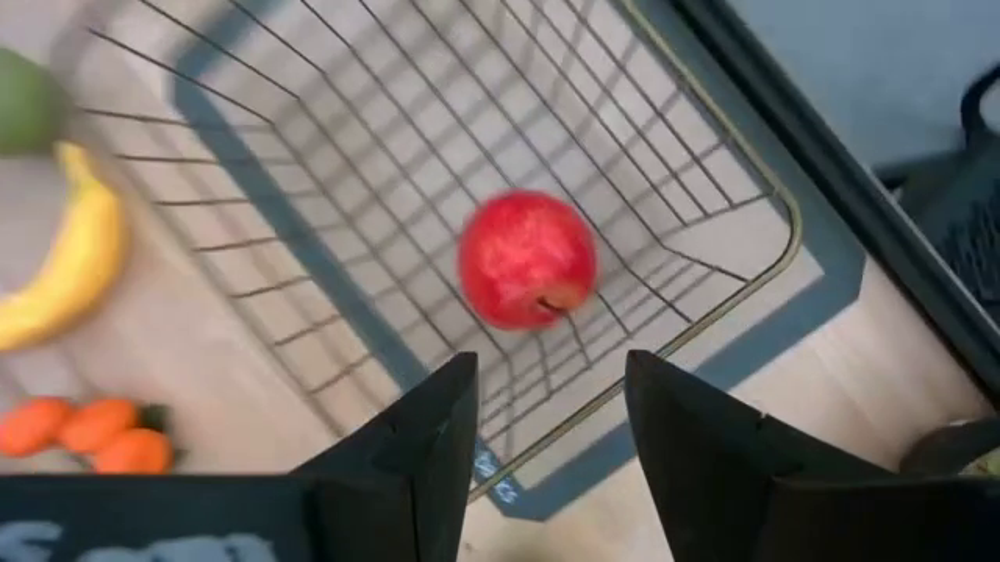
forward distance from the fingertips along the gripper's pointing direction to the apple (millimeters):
162
